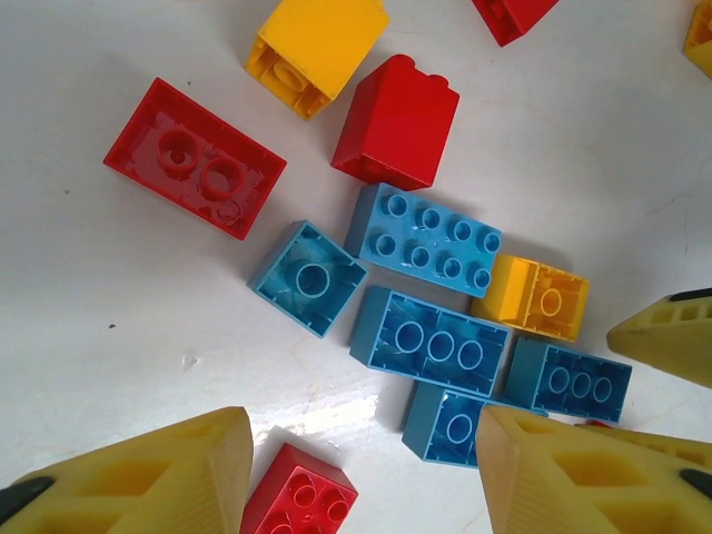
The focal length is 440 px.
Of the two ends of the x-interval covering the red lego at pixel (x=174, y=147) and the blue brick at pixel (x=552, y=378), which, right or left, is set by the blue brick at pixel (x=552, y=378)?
right
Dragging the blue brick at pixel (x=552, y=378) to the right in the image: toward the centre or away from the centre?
away from the centre
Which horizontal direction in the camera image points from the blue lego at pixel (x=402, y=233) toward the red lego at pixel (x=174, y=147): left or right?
left
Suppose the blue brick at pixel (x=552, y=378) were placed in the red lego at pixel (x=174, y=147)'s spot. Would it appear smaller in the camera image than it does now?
no
